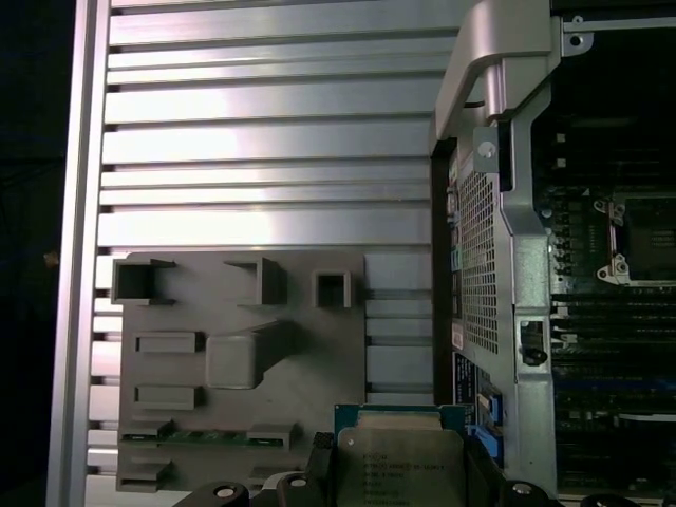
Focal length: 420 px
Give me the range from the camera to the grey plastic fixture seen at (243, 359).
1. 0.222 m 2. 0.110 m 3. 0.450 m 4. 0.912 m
1
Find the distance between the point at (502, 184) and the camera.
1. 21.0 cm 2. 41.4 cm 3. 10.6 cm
1
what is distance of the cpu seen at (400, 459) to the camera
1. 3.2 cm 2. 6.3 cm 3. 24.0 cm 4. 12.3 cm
4
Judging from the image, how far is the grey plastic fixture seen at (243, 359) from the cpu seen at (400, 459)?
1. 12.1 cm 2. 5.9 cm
1
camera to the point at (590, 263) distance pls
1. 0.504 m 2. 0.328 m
2
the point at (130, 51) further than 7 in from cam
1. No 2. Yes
2
